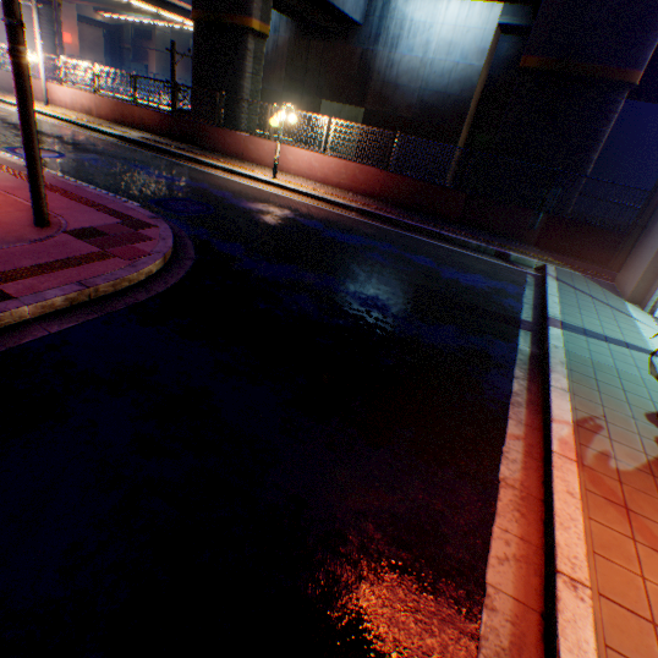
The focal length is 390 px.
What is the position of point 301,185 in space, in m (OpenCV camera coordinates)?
(-1.00, -5.19, 13.92)

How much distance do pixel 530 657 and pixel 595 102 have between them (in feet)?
47.5

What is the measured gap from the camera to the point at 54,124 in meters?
16.3

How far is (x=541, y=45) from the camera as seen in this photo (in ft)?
38.8

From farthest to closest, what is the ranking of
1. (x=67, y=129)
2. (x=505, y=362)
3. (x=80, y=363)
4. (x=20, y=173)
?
(x=67, y=129)
(x=20, y=173)
(x=505, y=362)
(x=80, y=363)

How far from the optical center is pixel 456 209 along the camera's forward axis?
42.8ft

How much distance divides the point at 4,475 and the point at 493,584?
11.9 ft

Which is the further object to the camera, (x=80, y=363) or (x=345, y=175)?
(x=345, y=175)

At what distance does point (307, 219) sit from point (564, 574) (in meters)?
9.53

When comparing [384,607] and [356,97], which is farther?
[356,97]

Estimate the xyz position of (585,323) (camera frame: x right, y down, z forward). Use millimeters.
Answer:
(4721, -118, 7367)

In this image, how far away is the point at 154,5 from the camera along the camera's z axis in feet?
85.7

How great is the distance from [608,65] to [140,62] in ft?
264

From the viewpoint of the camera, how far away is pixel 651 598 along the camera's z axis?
283 cm

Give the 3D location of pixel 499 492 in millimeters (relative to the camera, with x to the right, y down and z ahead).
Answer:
(1551, 1480, 3652)

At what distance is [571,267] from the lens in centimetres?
1105

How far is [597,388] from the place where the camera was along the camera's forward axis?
5309 millimetres

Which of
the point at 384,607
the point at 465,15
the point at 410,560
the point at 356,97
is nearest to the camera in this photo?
the point at 384,607

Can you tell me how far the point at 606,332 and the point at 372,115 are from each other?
21.1 metres

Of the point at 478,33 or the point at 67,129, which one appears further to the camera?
the point at 478,33

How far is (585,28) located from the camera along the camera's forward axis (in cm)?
1127

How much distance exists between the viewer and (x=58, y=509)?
2676 mm

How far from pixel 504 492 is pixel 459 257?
25.6 feet
